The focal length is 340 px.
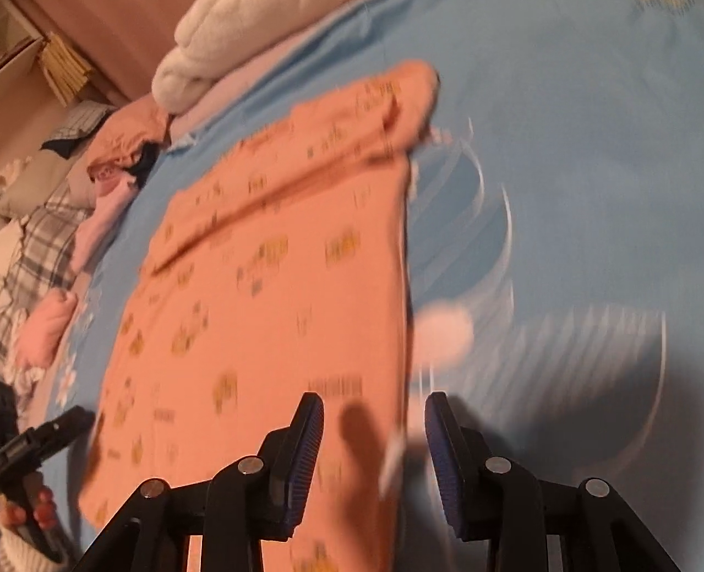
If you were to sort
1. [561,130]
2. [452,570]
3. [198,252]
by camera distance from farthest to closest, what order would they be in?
[198,252] → [561,130] → [452,570]

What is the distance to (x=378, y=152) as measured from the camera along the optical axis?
0.689 feet

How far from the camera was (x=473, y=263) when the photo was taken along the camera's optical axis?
13.5 centimetres

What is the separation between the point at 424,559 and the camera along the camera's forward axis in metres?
0.081

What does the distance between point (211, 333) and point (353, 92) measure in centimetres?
24.8

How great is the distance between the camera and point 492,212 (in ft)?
0.470

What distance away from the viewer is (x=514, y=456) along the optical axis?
8.7 centimetres

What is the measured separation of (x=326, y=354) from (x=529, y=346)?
0.275ft

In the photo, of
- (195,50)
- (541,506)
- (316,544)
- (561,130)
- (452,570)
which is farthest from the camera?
(195,50)

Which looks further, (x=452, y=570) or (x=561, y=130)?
(x=561, y=130)

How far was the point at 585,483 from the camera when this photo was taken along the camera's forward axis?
0.055 m

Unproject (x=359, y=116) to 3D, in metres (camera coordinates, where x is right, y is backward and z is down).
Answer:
(0.004, -0.254, -0.140)

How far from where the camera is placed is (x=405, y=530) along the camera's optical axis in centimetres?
9.0

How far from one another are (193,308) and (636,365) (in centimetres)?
26.6

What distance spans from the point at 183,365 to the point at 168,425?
4.2 cm

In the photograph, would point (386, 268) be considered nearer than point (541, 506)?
No

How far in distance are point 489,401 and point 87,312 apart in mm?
650

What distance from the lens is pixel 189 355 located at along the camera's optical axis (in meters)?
0.205

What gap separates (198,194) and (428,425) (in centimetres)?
39.0

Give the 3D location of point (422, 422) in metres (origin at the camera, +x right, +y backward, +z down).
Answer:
(0.024, -0.110, 0.048)

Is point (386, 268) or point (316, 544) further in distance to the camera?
point (386, 268)

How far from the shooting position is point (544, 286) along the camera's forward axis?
0.367 feet

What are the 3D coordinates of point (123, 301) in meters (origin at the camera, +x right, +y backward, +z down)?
(-0.297, -0.363, 0.014)
